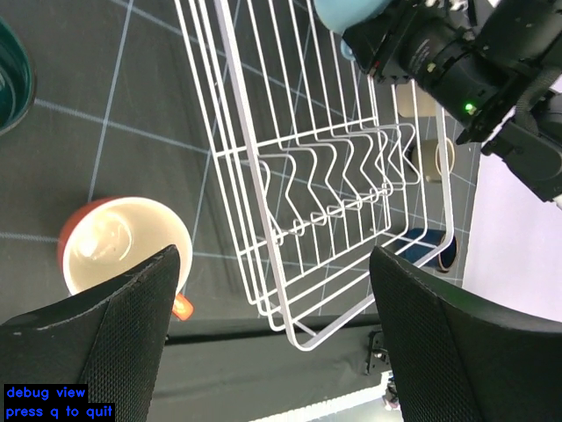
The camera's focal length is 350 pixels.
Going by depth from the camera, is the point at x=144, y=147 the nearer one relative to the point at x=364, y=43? Yes
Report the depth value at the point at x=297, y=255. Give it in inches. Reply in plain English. Its depth is about 18.0 inches.
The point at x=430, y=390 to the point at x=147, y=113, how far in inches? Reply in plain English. Straight line: 12.6 inches.
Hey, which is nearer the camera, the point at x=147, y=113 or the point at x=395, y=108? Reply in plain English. The point at x=147, y=113 is the nearer one.
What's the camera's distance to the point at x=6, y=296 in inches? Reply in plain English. Approximately 10.6 inches.
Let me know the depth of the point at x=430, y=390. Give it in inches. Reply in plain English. It's about 3.6 inches away.
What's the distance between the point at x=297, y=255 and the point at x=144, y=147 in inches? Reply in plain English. 9.2 inches
